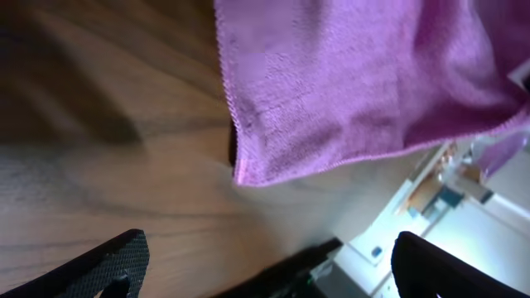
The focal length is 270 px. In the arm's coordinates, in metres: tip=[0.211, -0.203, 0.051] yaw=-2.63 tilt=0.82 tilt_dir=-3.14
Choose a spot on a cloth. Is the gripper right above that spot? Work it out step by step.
Cloth: at (365, 79)
Going straight down, the gripper lands at: (171, 145)
Gap right in the picture ~ 0.137 m
Gap up in the picture ~ -0.011 m, after correcting for the viewing angle (in raw pixels, the point is above the landing spot)
Picture right, in the arm's axes = (cos(yaw), sin(yaw)) = (cos(-2.63), sin(-2.63)) = (-0.872, -0.490)
Picture up, in the arm's axes = (-sin(yaw), cos(yaw)) = (0.490, -0.872)
Move = gap right * picture right + gap up * picture up = 0.137 * (-0.872, -0.490) + (-0.011) * (0.490, -0.872) = (-0.125, -0.058) m
Target = tip + move = (0.211, -0.203) + (-0.125, -0.058) = (0.086, -0.261) m
Distance to move = sqrt((-0.125)**2 + (-0.058)**2) = 0.138 m
Lined up (within 0.02 m)? 0.138 >= 0.02, so no
